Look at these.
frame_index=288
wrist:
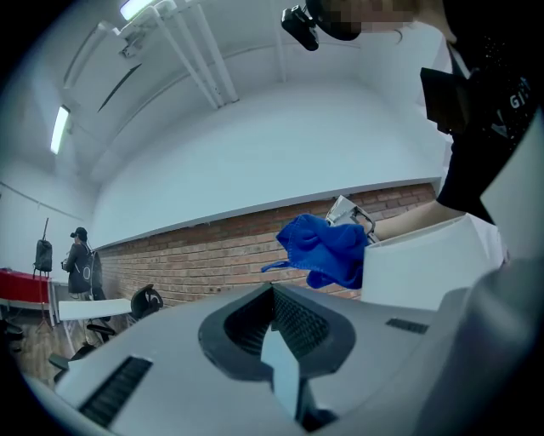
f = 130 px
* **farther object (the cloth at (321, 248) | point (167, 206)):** point (167, 206)
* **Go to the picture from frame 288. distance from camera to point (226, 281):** 76.3 centimetres
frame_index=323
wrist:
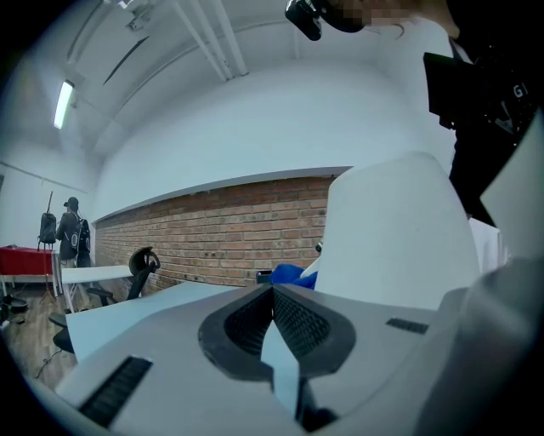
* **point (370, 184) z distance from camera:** 9.2 centimetres
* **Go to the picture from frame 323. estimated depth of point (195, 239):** 88.6 centimetres
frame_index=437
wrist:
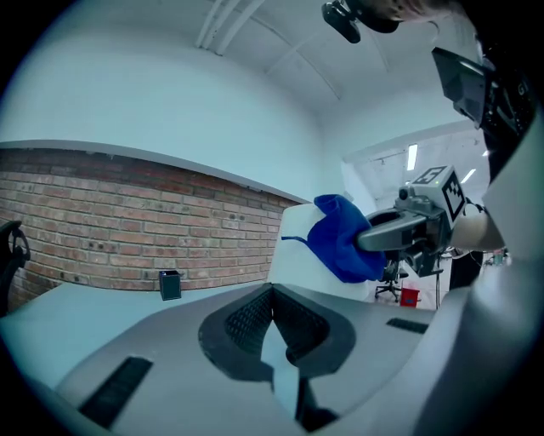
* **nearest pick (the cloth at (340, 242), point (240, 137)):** the cloth at (340, 242)
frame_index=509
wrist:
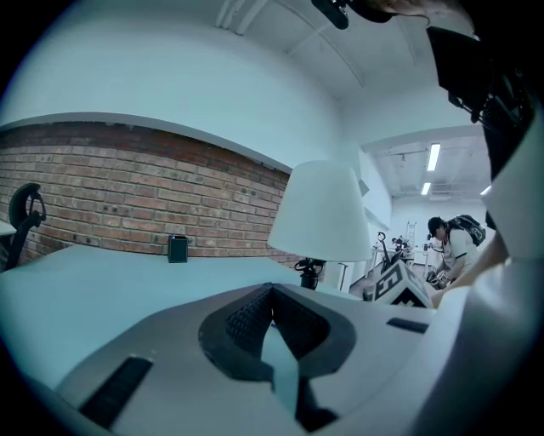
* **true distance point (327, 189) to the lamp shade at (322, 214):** 4.4 centimetres
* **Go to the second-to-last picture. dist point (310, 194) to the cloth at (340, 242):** 118.6 centimetres
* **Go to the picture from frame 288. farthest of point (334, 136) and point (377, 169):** point (334, 136)
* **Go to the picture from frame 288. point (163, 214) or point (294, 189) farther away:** point (163, 214)
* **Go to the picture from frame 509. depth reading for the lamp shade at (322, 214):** 19.1 centimetres
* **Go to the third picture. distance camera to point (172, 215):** 59.7 centimetres
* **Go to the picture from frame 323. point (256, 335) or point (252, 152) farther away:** point (252, 152)
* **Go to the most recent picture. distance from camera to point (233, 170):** 80.0 centimetres
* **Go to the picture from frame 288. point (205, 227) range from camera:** 89.7 centimetres
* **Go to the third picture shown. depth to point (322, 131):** 177.4 centimetres
